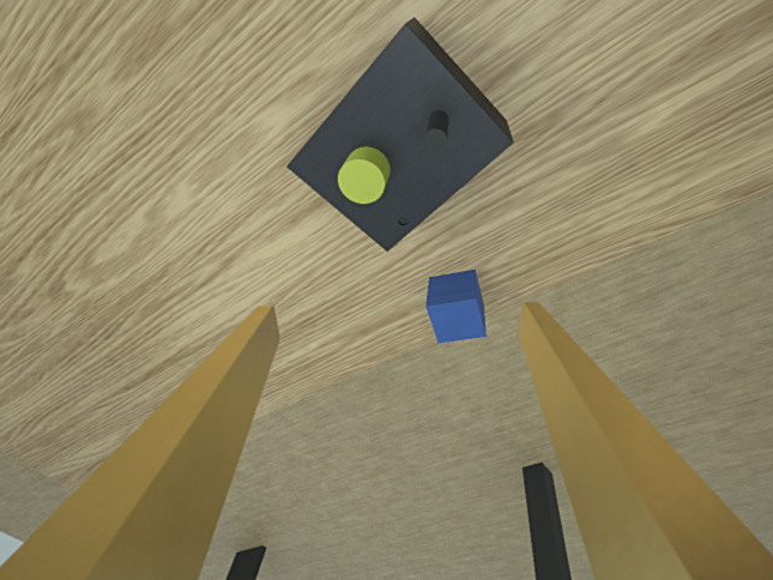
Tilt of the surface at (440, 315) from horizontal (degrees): 0
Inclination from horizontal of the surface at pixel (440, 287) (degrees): 90
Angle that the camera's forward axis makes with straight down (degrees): 39
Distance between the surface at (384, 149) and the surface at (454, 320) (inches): 7.7
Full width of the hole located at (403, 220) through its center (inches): 0.4
